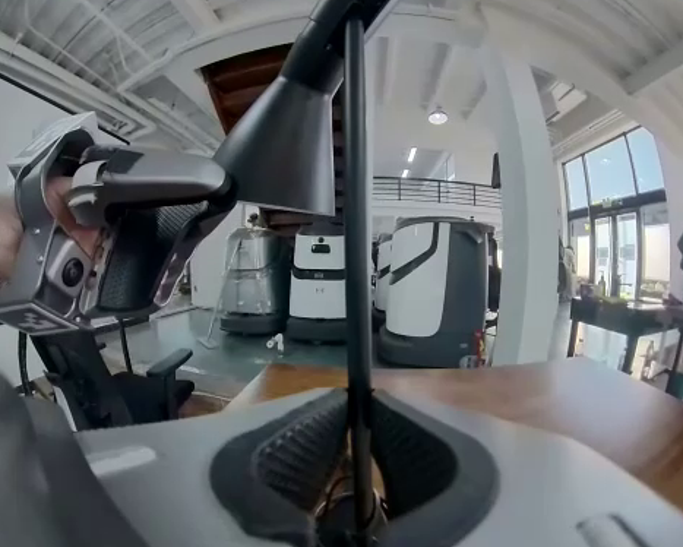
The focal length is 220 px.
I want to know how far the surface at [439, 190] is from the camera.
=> 6.195 m
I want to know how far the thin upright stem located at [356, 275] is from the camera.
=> 0.098 m
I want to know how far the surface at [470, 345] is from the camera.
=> 1.266 m
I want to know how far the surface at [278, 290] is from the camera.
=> 2.240 m
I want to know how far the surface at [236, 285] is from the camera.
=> 2.159 m
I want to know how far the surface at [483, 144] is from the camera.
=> 5.376 m
